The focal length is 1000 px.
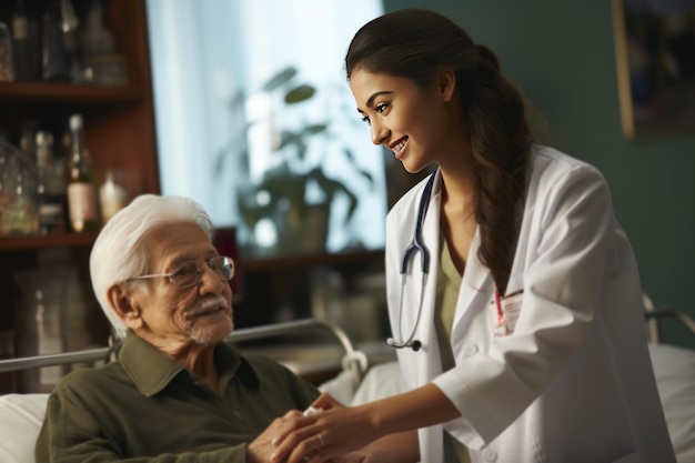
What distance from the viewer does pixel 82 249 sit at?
118 inches

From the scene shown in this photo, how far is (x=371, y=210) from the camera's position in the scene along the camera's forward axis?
4.40 metres

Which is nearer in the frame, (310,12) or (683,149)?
(683,149)

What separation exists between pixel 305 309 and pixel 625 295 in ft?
8.31

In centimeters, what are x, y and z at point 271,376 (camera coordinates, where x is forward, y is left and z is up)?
(216, 16, -31)

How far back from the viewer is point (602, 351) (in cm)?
165

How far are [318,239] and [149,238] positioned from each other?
1968 mm

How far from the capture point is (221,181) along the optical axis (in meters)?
3.94

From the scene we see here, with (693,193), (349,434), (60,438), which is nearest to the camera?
(349,434)

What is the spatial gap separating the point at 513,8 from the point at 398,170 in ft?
2.63

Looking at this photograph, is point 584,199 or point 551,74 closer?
point 584,199

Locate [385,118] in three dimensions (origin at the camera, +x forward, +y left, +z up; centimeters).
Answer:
(168, -6, 19)

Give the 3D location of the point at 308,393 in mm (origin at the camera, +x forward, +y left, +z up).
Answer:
(2188, 86, -355)

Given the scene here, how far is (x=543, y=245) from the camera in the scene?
1.59 m

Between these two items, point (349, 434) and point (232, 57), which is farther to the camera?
point (232, 57)

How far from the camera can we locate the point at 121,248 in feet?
6.59

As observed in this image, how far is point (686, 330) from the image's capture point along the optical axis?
3617 millimetres

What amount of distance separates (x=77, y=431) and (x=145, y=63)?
1507mm

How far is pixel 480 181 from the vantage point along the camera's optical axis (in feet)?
5.74

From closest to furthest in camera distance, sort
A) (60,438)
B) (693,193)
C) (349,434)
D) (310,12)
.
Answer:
(349,434)
(60,438)
(693,193)
(310,12)

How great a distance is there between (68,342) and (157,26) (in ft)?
4.88

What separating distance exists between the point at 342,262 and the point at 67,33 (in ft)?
5.48

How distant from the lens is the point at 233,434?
1909 millimetres
